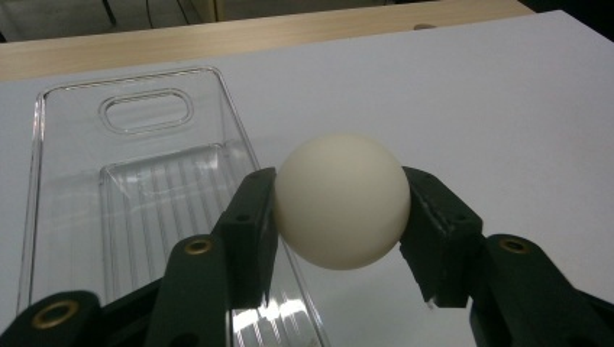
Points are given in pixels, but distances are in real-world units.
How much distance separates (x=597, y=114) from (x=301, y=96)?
0.335m

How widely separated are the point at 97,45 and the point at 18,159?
180 mm

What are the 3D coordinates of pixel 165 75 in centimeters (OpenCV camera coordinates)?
(-9.0, -6.2, 19.9)

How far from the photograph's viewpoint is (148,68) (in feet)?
1.011

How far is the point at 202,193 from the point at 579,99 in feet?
1.421

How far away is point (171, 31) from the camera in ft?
1.253

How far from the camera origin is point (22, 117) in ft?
0.832

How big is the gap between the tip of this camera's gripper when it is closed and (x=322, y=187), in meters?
0.042

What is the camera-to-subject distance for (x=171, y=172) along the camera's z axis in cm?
23.9

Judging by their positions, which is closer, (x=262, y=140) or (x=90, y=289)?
(x=90, y=289)

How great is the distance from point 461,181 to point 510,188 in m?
0.045

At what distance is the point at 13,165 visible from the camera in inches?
9.01

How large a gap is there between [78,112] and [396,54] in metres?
0.323

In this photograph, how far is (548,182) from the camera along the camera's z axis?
28.2 cm

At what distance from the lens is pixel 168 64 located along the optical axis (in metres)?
0.315

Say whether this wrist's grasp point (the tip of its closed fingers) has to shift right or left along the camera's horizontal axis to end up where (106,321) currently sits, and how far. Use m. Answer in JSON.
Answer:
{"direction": "left", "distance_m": 0.046}

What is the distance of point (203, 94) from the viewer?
0.219 m

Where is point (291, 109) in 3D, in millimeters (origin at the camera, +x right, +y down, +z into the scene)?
(-15, -61, 297)

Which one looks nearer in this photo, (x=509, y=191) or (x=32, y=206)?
(x=32, y=206)

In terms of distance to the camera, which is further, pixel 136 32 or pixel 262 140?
pixel 136 32

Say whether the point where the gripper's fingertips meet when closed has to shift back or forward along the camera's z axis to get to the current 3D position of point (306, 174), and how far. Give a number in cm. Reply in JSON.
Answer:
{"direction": "back", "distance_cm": 3.9}

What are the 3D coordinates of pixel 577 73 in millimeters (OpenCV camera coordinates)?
(347, -130, 401)

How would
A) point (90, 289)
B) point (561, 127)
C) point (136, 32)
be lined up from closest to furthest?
1. point (90, 289)
2. point (561, 127)
3. point (136, 32)

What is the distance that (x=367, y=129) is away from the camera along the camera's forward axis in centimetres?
29.4

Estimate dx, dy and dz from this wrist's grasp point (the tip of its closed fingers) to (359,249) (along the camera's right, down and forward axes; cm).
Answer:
(0.3, 1.0, -4.1)

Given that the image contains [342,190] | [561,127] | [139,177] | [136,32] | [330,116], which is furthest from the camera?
[136,32]

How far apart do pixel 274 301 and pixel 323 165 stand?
14.7cm
